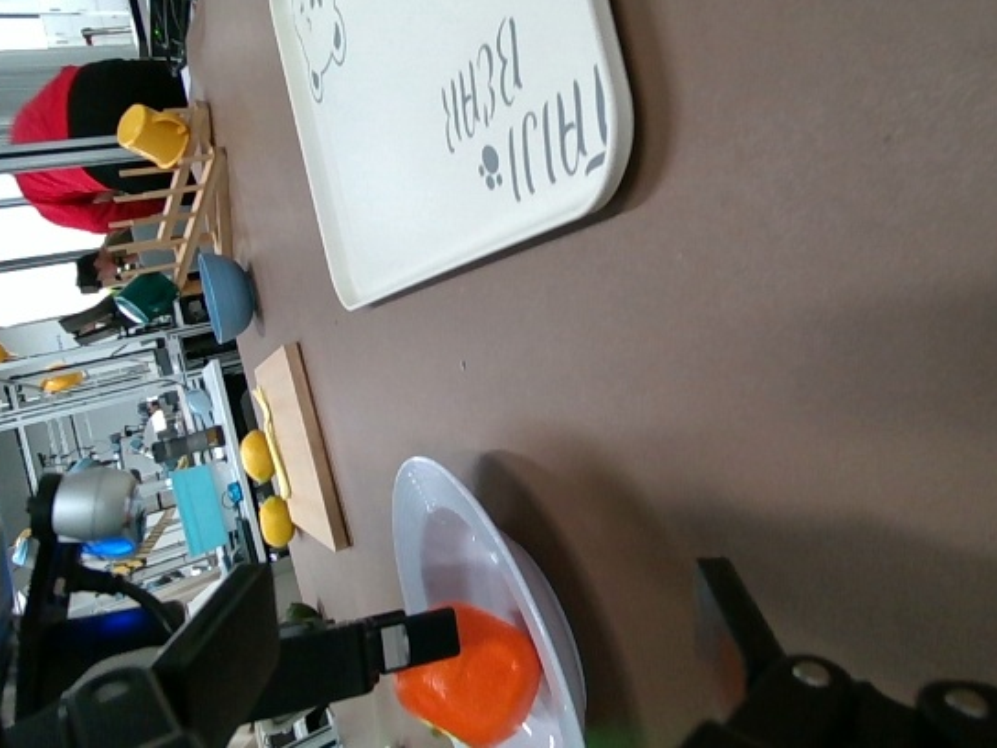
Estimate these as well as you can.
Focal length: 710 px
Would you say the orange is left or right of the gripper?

left

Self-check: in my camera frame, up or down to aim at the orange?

down

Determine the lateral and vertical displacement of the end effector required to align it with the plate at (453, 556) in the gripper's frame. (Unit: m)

left 0.035, down 0.114

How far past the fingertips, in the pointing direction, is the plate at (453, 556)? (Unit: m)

0.244

